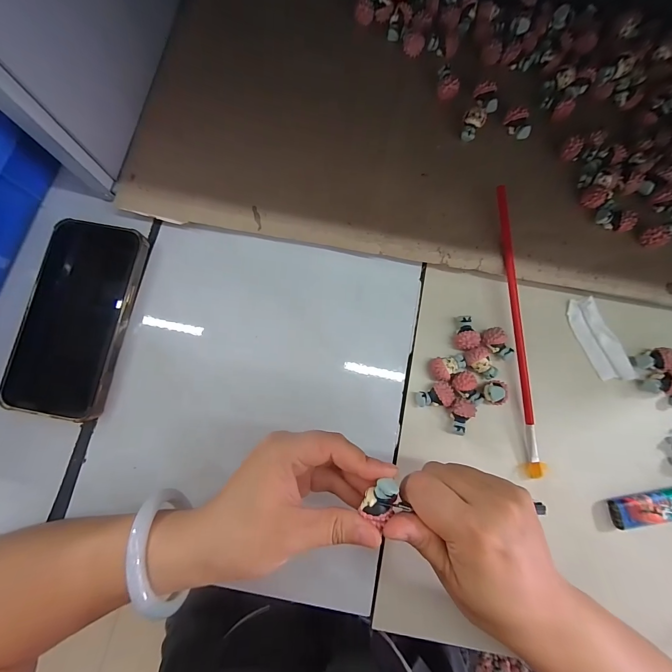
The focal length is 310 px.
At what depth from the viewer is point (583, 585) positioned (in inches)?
9.72

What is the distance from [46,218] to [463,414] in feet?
1.37

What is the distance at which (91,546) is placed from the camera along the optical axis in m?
0.18

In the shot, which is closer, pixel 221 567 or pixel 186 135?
pixel 221 567

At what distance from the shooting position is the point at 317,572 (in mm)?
241

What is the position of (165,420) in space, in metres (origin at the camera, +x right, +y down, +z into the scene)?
(-0.141, 0.070, 0.258)

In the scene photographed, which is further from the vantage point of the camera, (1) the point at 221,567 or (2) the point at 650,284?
(2) the point at 650,284

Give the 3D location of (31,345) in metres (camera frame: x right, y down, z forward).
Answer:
(-0.287, 0.009, 0.293)

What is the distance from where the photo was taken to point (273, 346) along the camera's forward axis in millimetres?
283

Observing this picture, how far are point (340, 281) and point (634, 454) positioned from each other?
294mm

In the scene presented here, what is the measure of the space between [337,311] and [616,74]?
0.34 m

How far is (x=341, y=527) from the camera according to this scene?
0.16 m

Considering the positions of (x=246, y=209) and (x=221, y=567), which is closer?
(x=221, y=567)

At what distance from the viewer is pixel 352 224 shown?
10.86 inches

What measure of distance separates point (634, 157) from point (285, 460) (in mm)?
390

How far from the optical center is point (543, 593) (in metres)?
0.16

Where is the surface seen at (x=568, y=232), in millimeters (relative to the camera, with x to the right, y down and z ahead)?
(209, -93, 279)

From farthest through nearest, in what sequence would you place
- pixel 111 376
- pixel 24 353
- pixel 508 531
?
1. pixel 24 353
2. pixel 111 376
3. pixel 508 531

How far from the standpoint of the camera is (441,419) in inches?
10.49

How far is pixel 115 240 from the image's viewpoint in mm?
350

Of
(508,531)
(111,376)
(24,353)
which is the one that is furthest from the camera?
(24,353)

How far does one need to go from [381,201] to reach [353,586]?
0.32 metres

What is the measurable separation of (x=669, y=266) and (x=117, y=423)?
50.1 centimetres
